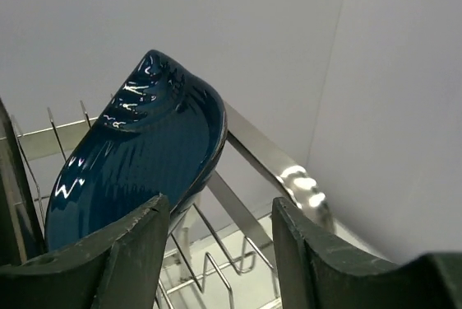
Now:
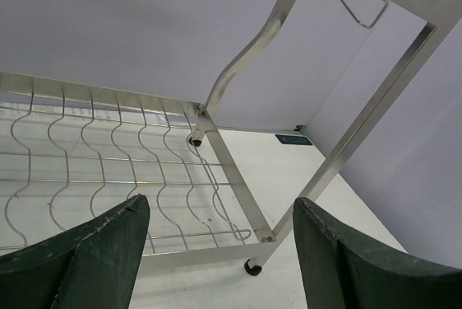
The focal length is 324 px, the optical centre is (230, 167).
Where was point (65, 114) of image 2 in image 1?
out of view
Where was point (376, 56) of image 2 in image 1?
[340, 103]
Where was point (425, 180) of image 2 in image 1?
[439, 229]
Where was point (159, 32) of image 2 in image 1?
hidden
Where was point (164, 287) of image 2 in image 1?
out of view
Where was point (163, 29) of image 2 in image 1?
hidden
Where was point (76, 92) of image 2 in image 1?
hidden
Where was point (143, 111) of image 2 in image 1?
hidden
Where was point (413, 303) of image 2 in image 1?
on the gripper
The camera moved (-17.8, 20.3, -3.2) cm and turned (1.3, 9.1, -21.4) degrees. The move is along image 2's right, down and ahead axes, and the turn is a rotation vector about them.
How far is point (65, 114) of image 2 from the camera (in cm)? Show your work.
Same point in image 1: out of view, so can't triangulate
Depth by eye ≈ 49.8 cm
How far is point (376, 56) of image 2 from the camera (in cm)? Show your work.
Same point in image 1: (340, 103)
Lens distortion: small
Corrected for the turn = (340, 103) rotated by (-1.3, -9.1, 21.4) degrees = (299, 146)
Disparity in y = 146 − 56 = 90 px
Pixels from centre = 146 − 167 = -21 px
Depth = (focal length × move down − pixels from centre × move ahead) / disparity = (324 × 20.3 − (-21) × (-3.2)) / 90 = (6577.2 − 67.2) / 90 = 6510 / 90 = 72.3 cm
